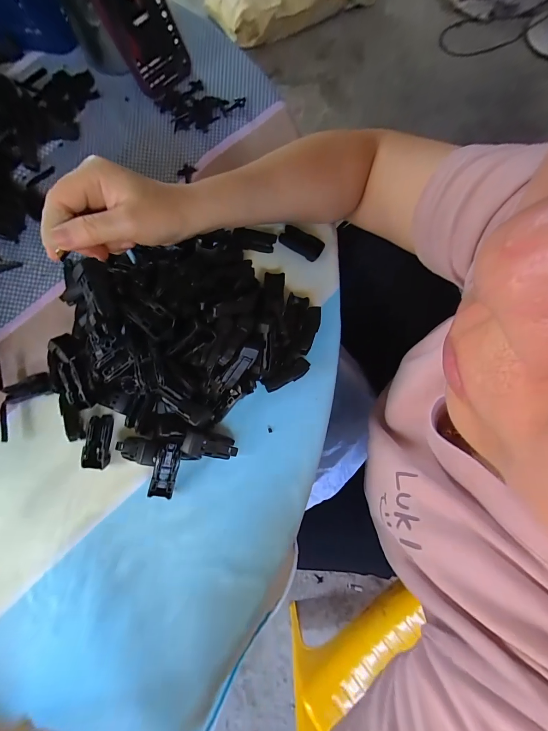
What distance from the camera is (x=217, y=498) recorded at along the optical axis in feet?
0.931

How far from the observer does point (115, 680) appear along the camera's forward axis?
0.795ft

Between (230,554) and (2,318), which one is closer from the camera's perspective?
(230,554)

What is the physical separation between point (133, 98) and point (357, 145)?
1.017 ft

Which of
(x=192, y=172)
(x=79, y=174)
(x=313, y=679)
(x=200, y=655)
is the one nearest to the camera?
(x=79, y=174)

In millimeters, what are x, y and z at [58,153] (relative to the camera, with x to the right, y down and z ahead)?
(-270, -266, 385)

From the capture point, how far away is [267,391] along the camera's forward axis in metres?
0.296

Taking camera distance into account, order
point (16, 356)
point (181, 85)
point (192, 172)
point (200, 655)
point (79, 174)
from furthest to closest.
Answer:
point (181, 85) > point (192, 172) > point (16, 356) > point (200, 655) > point (79, 174)

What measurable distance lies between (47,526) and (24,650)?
0.301 feet

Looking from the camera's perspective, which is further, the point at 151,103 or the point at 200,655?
the point at 151,103

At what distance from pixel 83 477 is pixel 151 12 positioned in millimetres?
513

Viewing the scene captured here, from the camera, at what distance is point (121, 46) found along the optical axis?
0.359 metres

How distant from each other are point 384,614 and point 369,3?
2599 millimetres

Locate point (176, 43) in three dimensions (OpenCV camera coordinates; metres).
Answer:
(-0.122, -0.400, 0.386)

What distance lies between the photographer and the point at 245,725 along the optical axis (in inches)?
35.94

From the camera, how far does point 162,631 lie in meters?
0.250

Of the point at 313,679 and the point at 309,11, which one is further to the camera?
the point at 309,11

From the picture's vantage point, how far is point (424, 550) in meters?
0.204

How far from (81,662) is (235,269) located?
0.356m

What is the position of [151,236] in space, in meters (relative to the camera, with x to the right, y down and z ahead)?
(-0.095, -0.100, 0.239)

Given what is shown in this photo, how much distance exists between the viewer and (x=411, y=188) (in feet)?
0.937

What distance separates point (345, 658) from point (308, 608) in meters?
0.403

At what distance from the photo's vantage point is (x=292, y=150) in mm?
291
